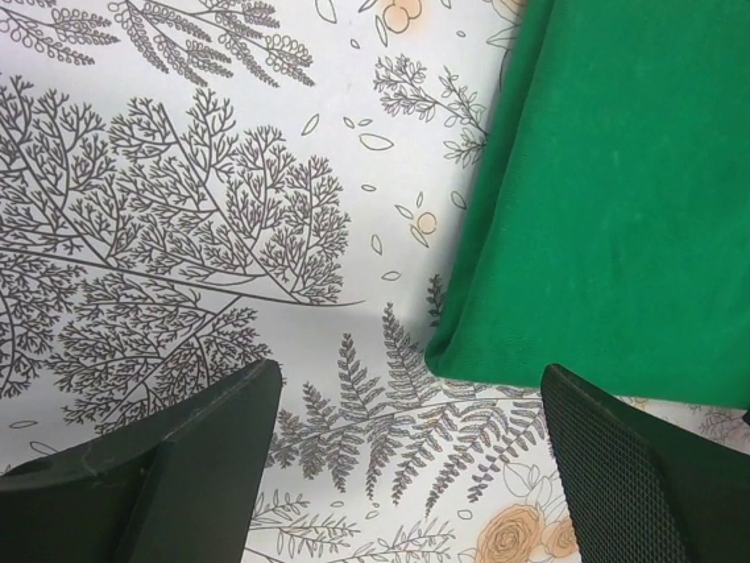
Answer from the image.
The distance from the fingertips to the cloth located at [651, 247] is 4.7 in.
